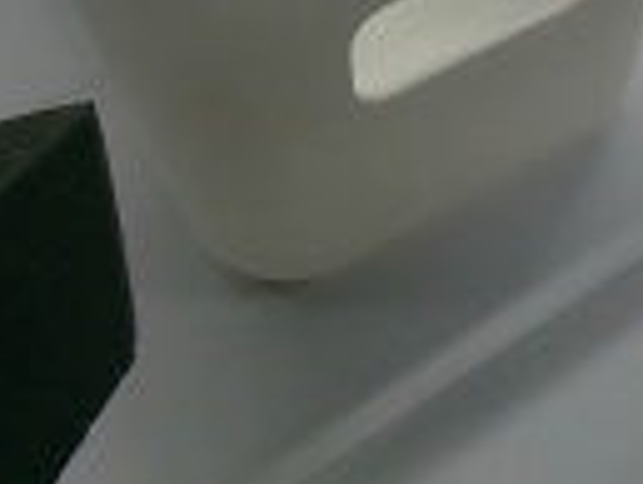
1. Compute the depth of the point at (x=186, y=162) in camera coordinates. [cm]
16.0 cm
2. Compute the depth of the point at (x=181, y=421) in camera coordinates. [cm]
19.1 cm
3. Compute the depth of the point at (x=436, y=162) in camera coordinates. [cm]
18.0 cm
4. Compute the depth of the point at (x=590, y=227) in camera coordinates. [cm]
19.9 cm
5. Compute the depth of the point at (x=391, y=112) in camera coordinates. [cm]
15.9 cm
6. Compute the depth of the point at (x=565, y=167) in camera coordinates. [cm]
20.5 cm
